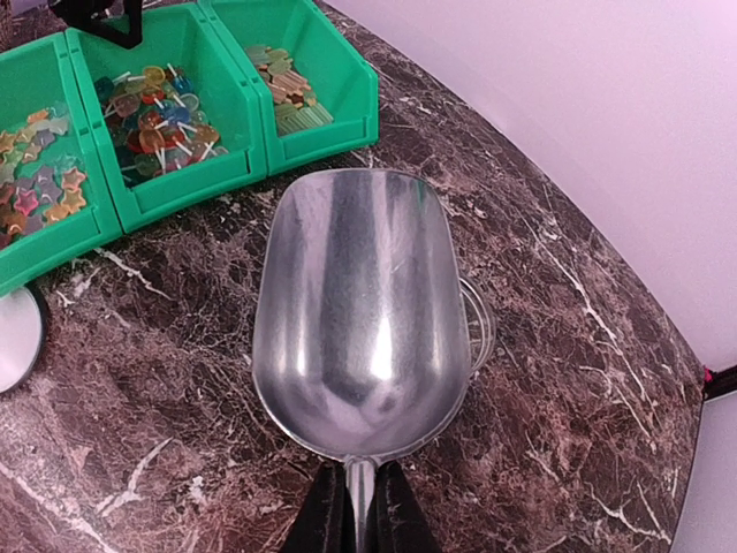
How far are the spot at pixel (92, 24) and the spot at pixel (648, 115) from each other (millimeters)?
593 millimeters

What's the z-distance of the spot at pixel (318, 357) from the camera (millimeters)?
102 millimeters

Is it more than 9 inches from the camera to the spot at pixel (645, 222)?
yes

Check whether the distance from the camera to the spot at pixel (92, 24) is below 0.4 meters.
yes

